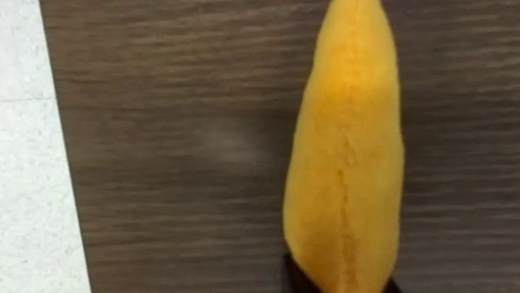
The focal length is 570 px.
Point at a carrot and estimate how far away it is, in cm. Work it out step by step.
Position in the image: (347, 155)
Edges: (285, 183), (402, 192)
Apparent size = sqrt((402 - 285)**2 + (192 - 183)**2) = 117 px
Actual size ~ 3.0 cm
Depth = focal length * actual size / apparent size = 570 * 3.0 / 117 = 14.6 cm
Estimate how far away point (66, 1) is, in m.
0.159
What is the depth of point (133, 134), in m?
0.173
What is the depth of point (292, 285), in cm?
15.0
